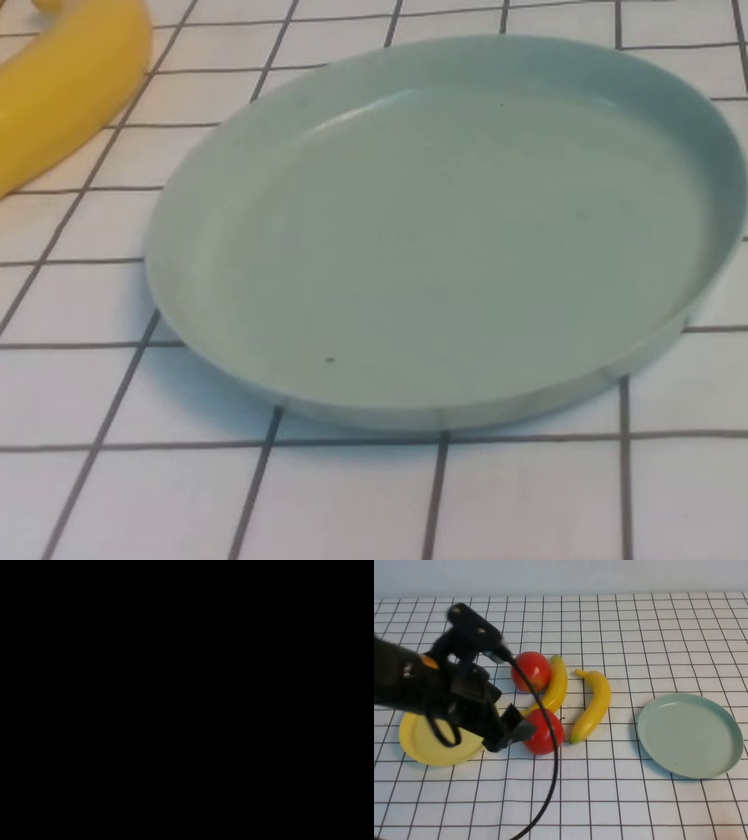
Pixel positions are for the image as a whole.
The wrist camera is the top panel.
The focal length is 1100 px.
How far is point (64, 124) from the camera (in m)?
0.41
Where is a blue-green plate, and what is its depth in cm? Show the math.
Location: (446, 202)
Opposite edges: (148, 233), (741, 233)
Span in pixels = 741 - 148 = 593 px
True span ≈ 18.5 cm
Distance from the camera = focal length * true span / span in pixels = 1100 * 18.5 / 593 = 34.3 cm
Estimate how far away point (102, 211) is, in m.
0.39
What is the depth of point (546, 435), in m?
0.30
